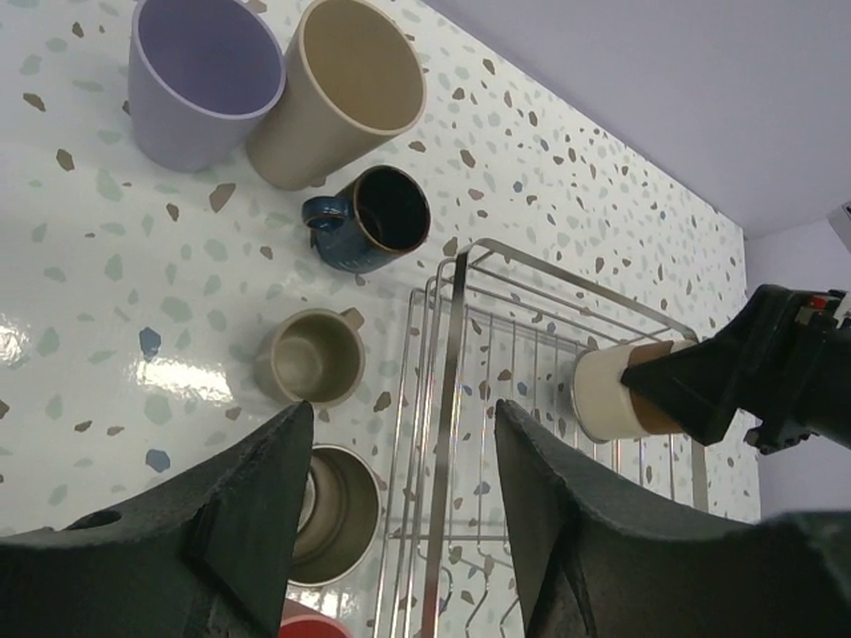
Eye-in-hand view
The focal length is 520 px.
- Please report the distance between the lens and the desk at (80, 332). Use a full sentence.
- From where the picture was taken, the desk at (80, 332) is about 30.7 centimeters away.
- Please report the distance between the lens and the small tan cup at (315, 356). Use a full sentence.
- From where the picture was taken, the small tan cup at (315, 356) is about 38.4 centimeters away.
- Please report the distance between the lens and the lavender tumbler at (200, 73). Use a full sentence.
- From where the picture was taken, the lavender tumbler at (200, 73) is about 33.7 centimeters away.
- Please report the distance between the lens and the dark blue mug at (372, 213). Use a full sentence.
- From where the picture was taken, the dark blue mug at (372, 213) is about 40.1 centimeters away.
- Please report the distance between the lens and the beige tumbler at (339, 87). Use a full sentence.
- From where the picture was taken, the beige tumbler at (339, 87) is about 36.6 centimeters away.
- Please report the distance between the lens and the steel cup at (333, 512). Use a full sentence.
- From where the picture was taken, the steel cup at (333, 512) is about 34.7 centimeters away.
